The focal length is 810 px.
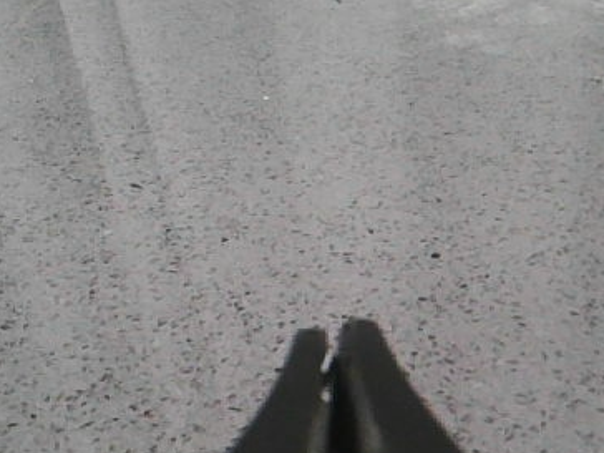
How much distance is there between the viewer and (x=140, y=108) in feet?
1.30

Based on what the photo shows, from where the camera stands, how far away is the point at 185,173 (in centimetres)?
33.7

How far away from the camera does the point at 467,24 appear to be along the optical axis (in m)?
0.48

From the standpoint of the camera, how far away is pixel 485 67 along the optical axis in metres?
0.42

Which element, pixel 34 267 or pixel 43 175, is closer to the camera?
pixel 34 267

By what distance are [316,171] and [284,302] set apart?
0.284ft

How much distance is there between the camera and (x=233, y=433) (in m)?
0.21

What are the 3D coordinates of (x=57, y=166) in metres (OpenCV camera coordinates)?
(-0.103, -0.025, 0.349)

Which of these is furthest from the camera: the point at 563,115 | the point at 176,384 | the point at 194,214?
the point at 563,115

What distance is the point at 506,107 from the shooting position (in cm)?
37.6

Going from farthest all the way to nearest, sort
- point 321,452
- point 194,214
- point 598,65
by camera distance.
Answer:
point 598,65
point 194,214
point 321,452

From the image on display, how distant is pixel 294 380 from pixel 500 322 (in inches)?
6.33

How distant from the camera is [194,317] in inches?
10.06

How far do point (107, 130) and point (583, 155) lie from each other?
0.692 ft

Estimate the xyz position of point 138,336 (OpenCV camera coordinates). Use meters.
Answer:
(-0.049, 0.032, 0.250)

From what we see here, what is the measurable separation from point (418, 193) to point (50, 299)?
0.14 meters

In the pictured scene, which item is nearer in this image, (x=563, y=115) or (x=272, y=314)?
(x=272, y=314)

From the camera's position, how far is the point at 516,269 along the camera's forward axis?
267 millimetres

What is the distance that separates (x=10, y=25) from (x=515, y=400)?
422 millimetres

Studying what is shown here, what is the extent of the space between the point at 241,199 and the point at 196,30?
8.38 inches

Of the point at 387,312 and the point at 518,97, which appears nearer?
the point at 387,312

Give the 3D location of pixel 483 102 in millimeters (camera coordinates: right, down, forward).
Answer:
(87, -59, 383)

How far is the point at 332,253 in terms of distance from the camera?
0.28m
